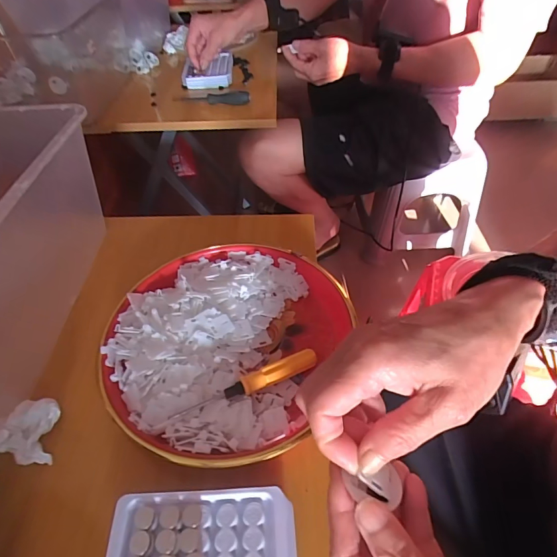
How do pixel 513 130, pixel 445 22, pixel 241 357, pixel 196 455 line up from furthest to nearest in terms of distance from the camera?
pixel 513 130, pixel 445 22, pixel 241 357, pixel 196 455

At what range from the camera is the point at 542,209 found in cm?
163.8

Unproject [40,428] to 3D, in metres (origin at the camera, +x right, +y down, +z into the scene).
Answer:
(-0.184, 0.116, 0.291)

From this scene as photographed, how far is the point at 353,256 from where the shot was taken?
1094mm

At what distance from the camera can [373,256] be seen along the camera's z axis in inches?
42.85

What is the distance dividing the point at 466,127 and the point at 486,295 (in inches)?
28.12

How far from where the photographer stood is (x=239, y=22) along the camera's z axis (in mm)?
687

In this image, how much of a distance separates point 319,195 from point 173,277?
1.840 feet

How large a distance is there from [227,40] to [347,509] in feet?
2.543

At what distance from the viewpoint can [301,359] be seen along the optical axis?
320 mm

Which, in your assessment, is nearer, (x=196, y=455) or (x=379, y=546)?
(x=379, y=546)

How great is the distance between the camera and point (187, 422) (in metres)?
0.280

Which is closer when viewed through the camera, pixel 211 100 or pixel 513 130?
pixel 211 100

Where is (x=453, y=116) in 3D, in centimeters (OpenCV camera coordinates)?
(34.4, -31.8, 73.9)

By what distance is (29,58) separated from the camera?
0.784 metres

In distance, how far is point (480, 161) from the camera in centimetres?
91.2

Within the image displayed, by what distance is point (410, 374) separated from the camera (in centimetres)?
18.1

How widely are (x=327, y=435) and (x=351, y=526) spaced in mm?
46

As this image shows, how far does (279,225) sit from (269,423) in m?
0.266

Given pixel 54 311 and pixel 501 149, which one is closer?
pixel 54 311

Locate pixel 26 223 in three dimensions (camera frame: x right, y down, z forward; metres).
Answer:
(-0.289, -0.064, 0.433)

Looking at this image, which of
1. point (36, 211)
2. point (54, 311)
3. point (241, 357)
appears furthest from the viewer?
point (54, 311)

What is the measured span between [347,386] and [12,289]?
438 millimetres
